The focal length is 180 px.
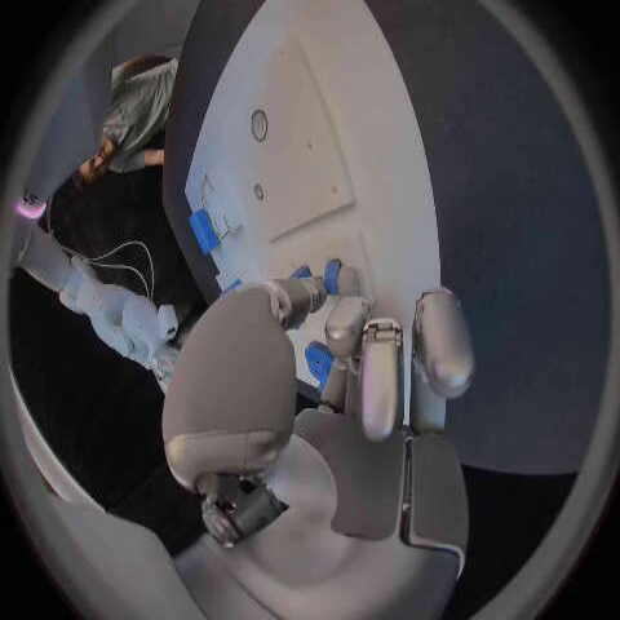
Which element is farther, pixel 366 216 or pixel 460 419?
pixel 460 419

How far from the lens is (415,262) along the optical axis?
10.5 centimetres

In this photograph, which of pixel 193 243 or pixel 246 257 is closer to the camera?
pixel 246 257

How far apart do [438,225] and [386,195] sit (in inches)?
1.41

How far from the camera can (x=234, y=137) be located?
0.439ft

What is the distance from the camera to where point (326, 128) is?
0.293 feet

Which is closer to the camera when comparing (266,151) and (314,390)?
(266,151)

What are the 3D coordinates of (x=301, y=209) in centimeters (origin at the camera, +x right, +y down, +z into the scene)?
(-0.9, -6.5, 13.3)

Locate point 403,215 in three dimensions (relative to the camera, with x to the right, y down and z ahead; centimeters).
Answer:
(5.7, -4.8, 9.5)

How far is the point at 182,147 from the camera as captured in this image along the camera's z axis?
0.214 meters

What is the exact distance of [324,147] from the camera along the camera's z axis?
9.6 centimetres

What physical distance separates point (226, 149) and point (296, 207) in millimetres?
111

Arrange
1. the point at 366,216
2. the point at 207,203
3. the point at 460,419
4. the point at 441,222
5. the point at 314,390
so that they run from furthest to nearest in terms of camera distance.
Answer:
1. the point at 314,390
2. the point at 207,203
3. the point at 460,419
4. the point at 366,216
5. the point at 441,222

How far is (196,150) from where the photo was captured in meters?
0.186

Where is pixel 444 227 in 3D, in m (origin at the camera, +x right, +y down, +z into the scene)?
(0.081, -0.040, 0.085)

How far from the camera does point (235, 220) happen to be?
0.194 metres

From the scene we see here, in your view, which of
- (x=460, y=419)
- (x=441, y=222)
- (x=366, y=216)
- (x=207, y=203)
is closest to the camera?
(x=441, y=222)

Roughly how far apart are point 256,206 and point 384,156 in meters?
0.128

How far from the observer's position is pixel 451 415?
5.86 inches

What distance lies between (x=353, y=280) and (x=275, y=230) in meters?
0.088

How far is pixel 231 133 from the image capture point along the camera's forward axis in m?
0.133

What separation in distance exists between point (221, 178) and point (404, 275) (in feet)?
0.706

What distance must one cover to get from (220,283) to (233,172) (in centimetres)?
23.7
